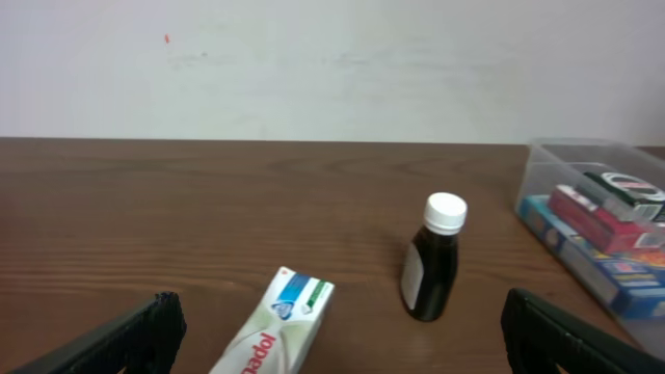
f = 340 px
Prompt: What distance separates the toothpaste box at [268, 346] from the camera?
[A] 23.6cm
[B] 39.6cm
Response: A

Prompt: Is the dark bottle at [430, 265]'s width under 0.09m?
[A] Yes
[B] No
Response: A

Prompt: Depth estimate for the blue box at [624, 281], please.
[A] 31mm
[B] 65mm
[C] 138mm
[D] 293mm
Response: D

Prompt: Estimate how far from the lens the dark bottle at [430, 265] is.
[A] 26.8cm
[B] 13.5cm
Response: A

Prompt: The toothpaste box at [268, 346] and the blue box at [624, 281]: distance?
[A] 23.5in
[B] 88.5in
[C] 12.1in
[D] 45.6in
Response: C

